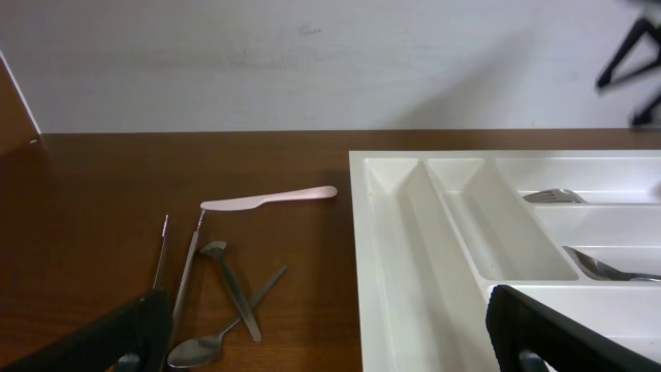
To line up on the spoon near 198,350, the camera view shows the gripper should go down.
Aligning the TCP with the spoon near 198,350 requires a shift to the left.
The distance between the lens and the spoon near 198,350 is 26.0 cm.
